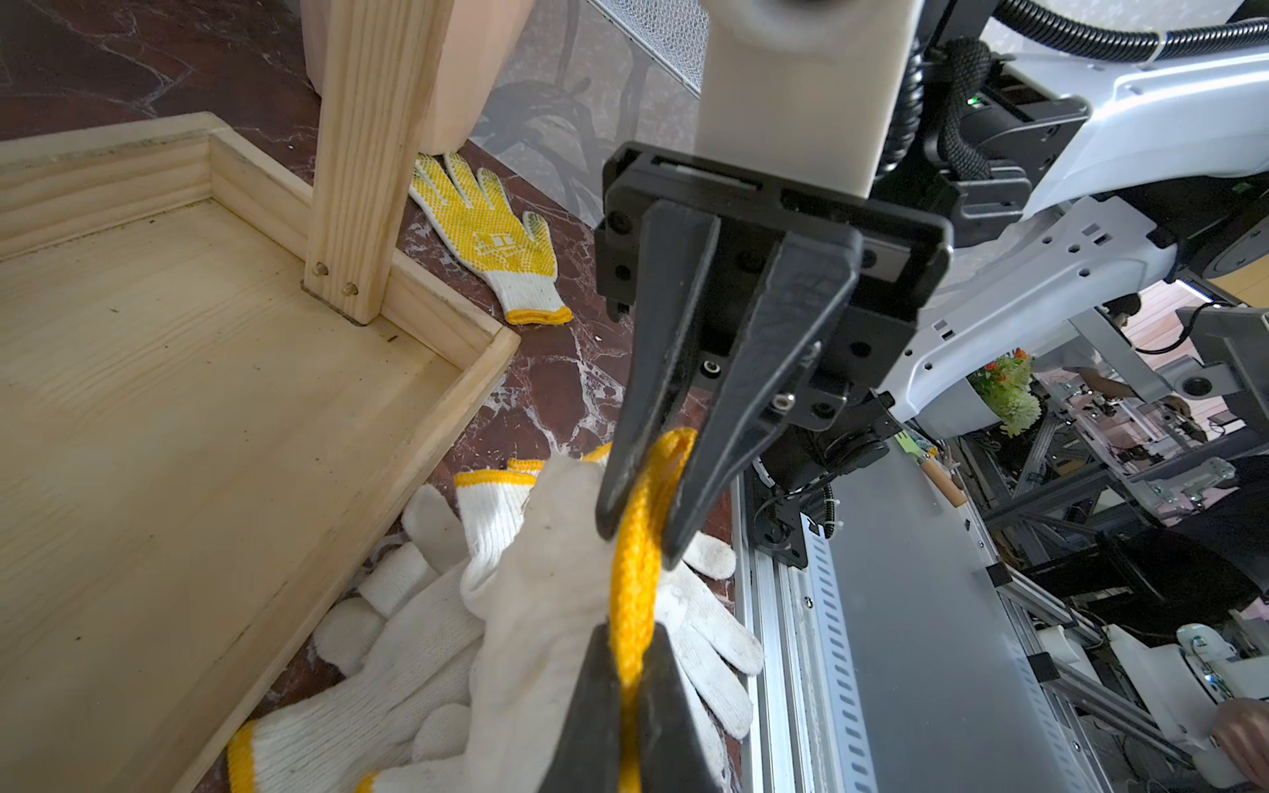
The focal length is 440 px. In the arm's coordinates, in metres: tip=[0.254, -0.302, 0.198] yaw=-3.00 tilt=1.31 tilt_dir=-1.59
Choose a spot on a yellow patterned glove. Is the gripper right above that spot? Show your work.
Yellow patterned glove: pixel (499, 246)
Where the gripper would land: (447, 762)
Offset right in the picture ≈ -0.059 m (measured in the arm's xy plane; from this camera angle, the point appears right of the landing spot)
Offset up in the picture ≈ 0.391 m
Picture right, in the arm's axes = (cos(yaw), sin(yaw)) = (cos(-3.00), sin(-3.00)) = (-0.990, -0.141)
Picture up, in the arm's axes = (-sin(yaw), cos(yaw)) = (0.141, -0.990)
Move = offset right × picture right + offset up × picture up = -0.059 × (-0.990, -0.141) + 0.391 × (0.141, -0.990) = (0.114, -0.379) m
New position = tip + move = (0.254, -0.302) + (0.114, -0.379) = (0.368, -0.681) m
Length of the move = √(0.114² + (-0.379)²) = 0.396 m
Lined up (within 0.02 m)? 0.396 ≥ 0.02, so no
